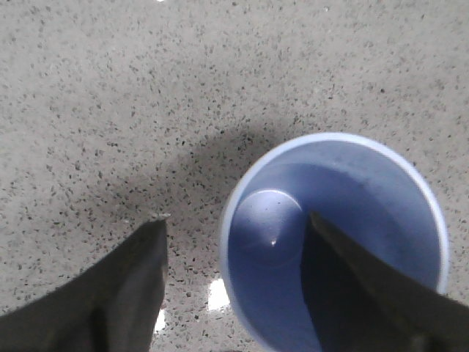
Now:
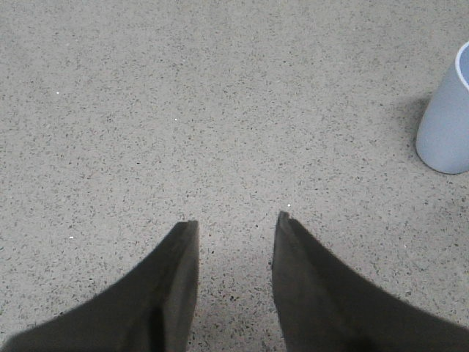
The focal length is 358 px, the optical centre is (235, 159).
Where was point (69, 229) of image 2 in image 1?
out of view
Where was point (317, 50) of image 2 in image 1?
out of view
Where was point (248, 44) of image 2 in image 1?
out of view
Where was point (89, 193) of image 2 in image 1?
out of view
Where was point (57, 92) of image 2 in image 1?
out of view
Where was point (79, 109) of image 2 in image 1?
out of view
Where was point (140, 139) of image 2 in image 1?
out of view
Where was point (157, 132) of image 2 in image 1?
[17, 158]
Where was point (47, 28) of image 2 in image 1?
out of view
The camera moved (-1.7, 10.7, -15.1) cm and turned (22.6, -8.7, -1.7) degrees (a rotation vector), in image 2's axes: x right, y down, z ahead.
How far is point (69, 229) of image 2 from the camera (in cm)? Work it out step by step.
Same point in image 1: out of view, so can't triangulate
Depth ≈ 31.2 cm
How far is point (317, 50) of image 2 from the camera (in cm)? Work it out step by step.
Same point in image 1: out of view, so can't triangulate
Depth ≈ 41.6 cm
